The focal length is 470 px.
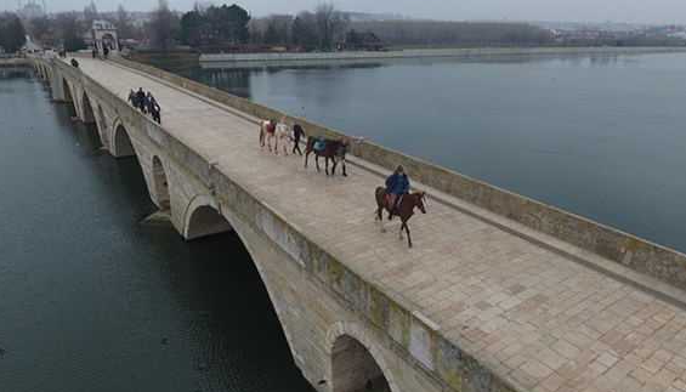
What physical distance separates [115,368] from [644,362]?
12973 millimetres

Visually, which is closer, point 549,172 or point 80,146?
point 549,172

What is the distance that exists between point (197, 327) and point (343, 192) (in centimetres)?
671

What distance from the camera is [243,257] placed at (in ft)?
63.5

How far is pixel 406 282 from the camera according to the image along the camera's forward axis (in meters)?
9.18

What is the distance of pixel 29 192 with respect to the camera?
26160 mm

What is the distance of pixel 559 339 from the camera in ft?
24.6

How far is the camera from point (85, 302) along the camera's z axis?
1638 cm

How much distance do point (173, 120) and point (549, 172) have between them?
2199cm

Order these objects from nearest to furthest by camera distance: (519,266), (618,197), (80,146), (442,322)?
1. (442,322)
2. (519,266)
3. (618,197)
4. (80,146)

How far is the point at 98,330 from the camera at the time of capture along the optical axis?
15.0 m

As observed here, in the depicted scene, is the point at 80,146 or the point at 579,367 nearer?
the point at 579,367

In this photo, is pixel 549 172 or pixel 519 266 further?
pixel 549 172

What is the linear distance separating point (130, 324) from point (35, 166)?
20.9 metres

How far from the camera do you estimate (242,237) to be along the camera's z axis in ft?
44.0

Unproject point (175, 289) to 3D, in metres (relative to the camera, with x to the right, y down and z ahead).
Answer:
(-6.21, 3.47, 17.42)

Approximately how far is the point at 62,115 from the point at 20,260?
110 feet

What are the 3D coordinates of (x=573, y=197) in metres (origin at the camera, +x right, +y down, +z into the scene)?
(12.29, 0.07, 25.27)

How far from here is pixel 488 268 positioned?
9517 mm

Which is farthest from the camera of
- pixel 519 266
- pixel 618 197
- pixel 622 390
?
pixel 618 197

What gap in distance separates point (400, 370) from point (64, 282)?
14779mm

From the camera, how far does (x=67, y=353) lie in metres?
14.0

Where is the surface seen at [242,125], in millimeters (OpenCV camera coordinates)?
(-4708, -3289, 22043)
